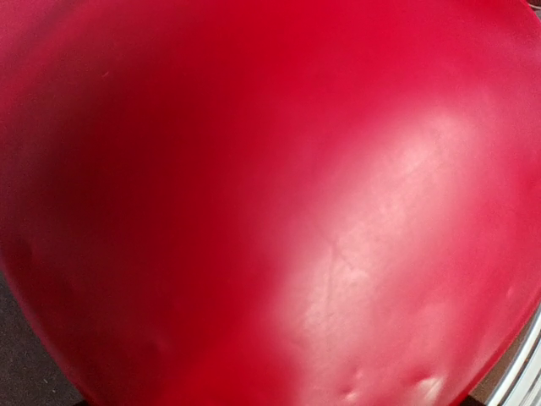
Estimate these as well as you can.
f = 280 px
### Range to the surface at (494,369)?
11.5 centimeters

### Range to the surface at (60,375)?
8.4 centimeters

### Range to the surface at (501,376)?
11.5 centimeters

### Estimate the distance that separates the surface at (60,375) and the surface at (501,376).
23.5 centimeters

